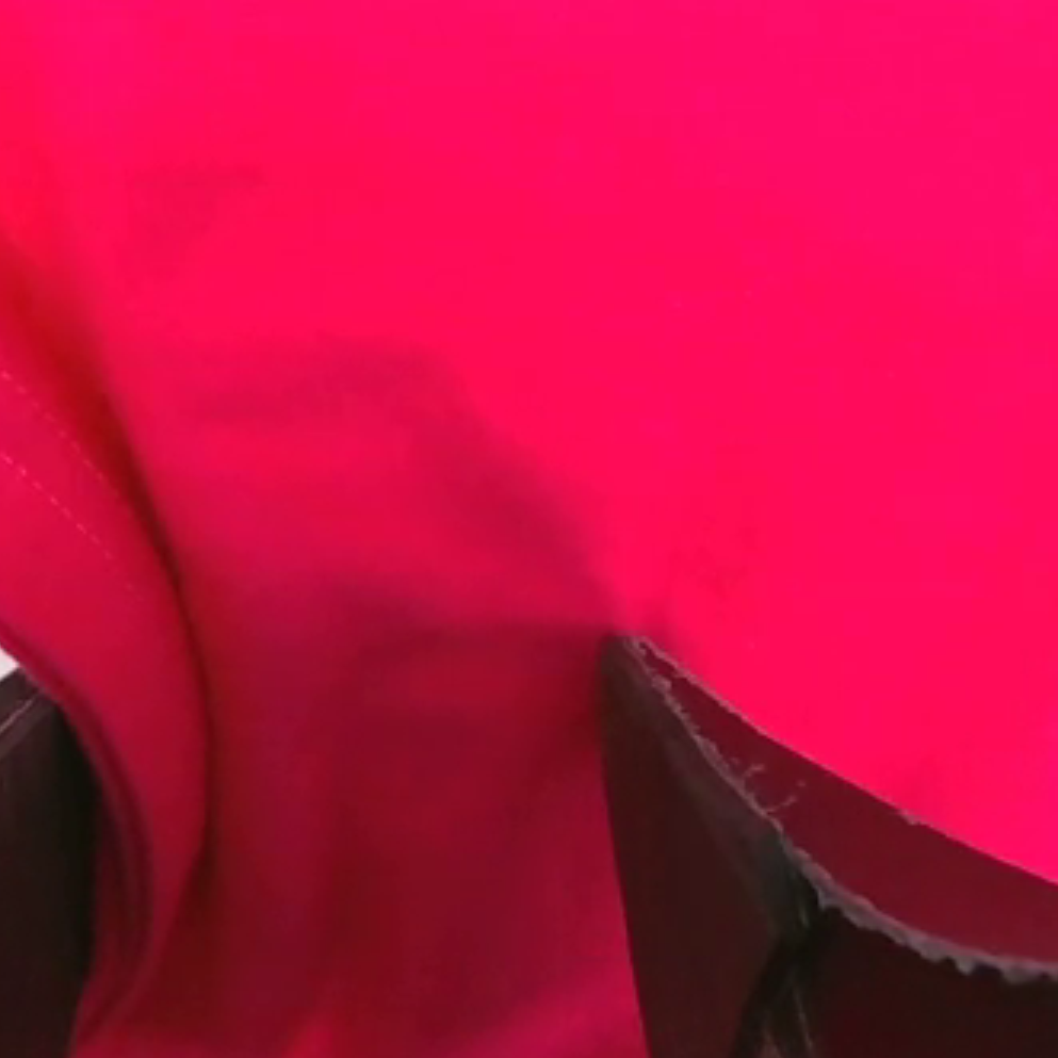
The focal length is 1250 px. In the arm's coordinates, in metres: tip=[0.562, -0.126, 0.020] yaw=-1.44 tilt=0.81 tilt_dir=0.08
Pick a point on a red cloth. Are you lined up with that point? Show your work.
Red cloth: at (369, 190)
Where the gripper would land if lowered straight down: (361, 660)
Error right in the picture: about 0.001 m
Error up in the picture: about 0.053 m
Picture right, in the arm's axes = (cos(yaw), sin(yaw)) = (cos(-1.44), sin(-1.44)) = (0.130, -0.991)
Picture up, in the arm's axes = (-sin(yaw), cos(yaw)) = (0.991, 0.130)
Move = error right * picture right + error up * picture up = 0.001 * (0.130, -0.991) + 0.053 * (0.991, 0.130) = (0.053, 0.006) m
Goal = tip + move = (0.562, -0.126) + (0.053, 0.006) = (0.615, -0.120) m
Length of the move = sqrt(0.053^2 + 0.006^2) = 0.053 m
Lined up (within 0.02 m)? 0.053 >= 0.02, so no
